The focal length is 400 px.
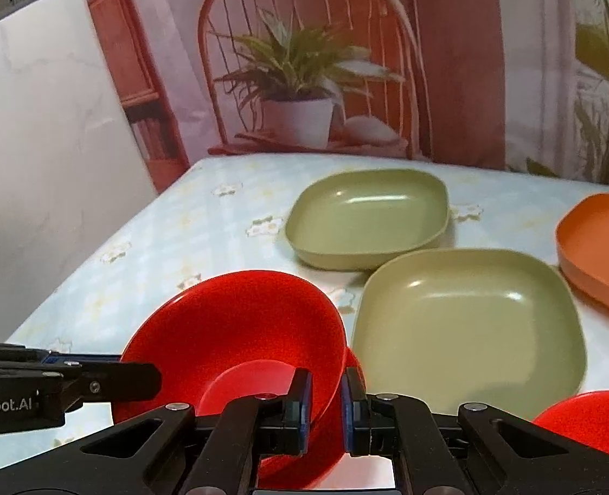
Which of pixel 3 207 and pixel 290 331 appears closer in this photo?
pixel 290 331

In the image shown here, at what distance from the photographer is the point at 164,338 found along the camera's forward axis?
19.0 centimetres

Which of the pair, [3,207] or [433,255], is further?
[3,207]

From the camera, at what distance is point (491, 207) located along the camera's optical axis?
1.215ft

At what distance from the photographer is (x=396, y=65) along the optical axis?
19.70 inches

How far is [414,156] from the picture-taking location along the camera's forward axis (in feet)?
1.89

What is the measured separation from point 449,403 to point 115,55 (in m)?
0.91

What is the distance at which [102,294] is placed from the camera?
0.41 meters

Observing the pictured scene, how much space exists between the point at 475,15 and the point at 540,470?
1.632ft

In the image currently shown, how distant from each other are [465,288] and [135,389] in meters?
0.23

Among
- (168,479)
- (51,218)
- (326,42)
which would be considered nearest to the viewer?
(168,479)

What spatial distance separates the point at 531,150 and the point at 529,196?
0.13 m

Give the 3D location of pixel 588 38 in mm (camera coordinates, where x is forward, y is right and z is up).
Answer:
(333, 316, 249)

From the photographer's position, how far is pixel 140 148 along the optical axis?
911mm

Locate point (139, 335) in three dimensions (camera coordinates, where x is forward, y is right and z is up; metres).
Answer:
(0.183, -0.081, -0.041)

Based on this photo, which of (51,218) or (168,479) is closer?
(168,479)

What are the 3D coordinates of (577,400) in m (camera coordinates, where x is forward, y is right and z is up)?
(0.148, 0.127, -0.069)

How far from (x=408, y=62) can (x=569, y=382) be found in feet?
1.45

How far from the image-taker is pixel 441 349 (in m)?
0.25

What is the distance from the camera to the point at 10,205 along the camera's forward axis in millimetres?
863

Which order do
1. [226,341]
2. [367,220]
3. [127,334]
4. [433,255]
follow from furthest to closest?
[367,220] → [127,334] → [433,255] → [226,341]

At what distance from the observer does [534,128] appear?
1.455ft

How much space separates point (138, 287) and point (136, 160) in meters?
0.78
